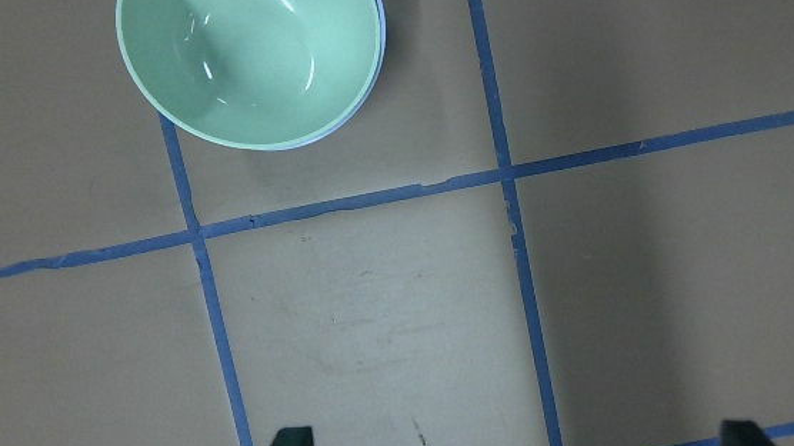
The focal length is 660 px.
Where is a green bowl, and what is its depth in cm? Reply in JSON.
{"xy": [249, 16], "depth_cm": 46.9}
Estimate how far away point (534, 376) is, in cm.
51.2
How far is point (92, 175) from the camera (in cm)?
50.1
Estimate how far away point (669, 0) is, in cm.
47.6
